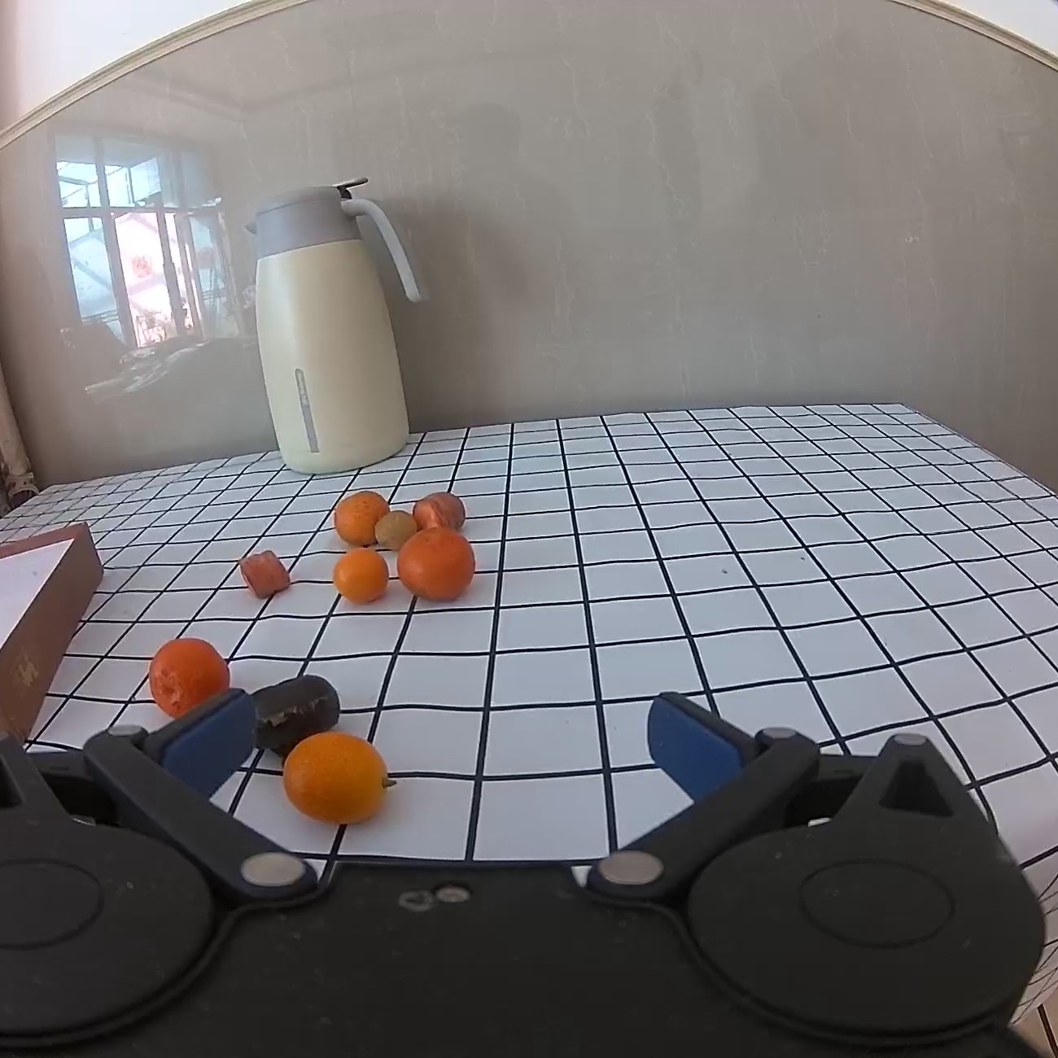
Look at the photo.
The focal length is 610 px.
- Were the photo printed and hung upside down on a wall, which of the small orange at (x=362, y=570) or the orange fruit at (x=335, y=776) would be seen nearer the floor?
= the small orange
- If a sonar at the camera pinged, whose echo would come back last, the orange fruit at (x=335, y=776) or the cream thermos jug?
= the cream thermos jug
- If the two objects were slid sideways until they lined up along the camera's line of sight, which would block the other from view, the cream thermos jug or the small orange at (x=362, y=570)?
= the small orange
- If you slide a card upward over the picture from the bottom, which of the orange fruit at (x=335, y=776) or the small orange at (x=362, y=570) disappears later?
= the small orange
- If someone said the small orange at (x=362, y=570) is nearer the camera than the orange fruit at (x=335, y=776), would they be right or wrong?
= wrong
- To bring the orange fruit at (x=335, y=776) to the middle of the view, should the viewport pan right or left?
= left
